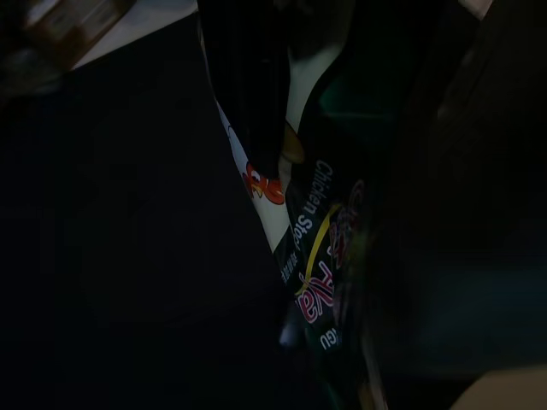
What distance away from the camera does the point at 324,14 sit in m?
0.091

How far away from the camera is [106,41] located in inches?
21.49

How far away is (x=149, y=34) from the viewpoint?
0.541 metres

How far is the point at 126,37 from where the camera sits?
21.42 inches

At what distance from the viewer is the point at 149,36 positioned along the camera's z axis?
0.541 m
